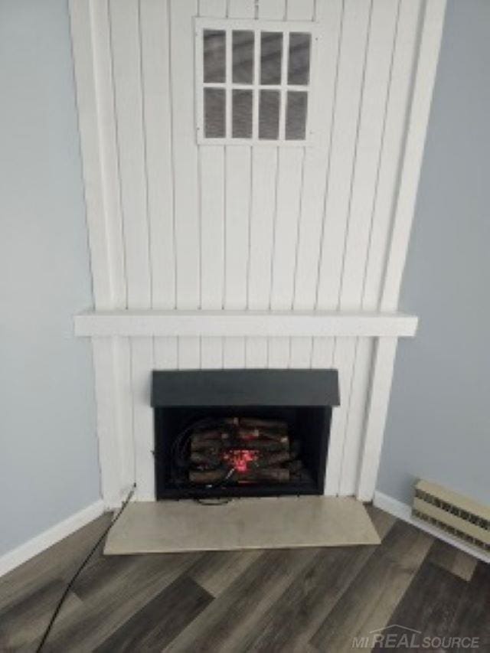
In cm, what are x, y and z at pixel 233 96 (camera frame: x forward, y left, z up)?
(167, 4, 86)

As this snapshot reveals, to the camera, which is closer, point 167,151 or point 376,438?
point 167,151

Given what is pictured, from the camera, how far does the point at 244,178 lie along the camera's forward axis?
1.81 meters

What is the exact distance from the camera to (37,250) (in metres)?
1.71

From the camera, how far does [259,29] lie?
1606mm

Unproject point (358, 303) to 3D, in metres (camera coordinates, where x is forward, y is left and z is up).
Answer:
(2.04, -0.52, 0.10)

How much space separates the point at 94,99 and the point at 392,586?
2.25 metres

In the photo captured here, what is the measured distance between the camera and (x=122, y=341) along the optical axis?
2.00 metres

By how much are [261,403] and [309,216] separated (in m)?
0.85

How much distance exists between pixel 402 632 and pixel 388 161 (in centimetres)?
182

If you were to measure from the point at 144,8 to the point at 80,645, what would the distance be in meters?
2.28

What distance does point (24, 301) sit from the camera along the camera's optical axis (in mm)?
1707

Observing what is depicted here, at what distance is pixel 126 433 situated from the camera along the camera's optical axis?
6.98 feet

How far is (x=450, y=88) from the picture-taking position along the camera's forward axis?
1.70 meters

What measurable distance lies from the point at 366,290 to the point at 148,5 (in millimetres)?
1390

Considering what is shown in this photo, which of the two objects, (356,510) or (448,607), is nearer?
(448,607)

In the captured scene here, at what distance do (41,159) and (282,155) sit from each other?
0.91 meters

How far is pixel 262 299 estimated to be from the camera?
199 cm

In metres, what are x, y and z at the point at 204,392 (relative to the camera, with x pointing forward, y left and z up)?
(2.03, 0.19, -0.30)

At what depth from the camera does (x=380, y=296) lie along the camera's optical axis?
2025 mm

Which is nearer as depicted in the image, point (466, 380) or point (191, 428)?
point (466, 380)
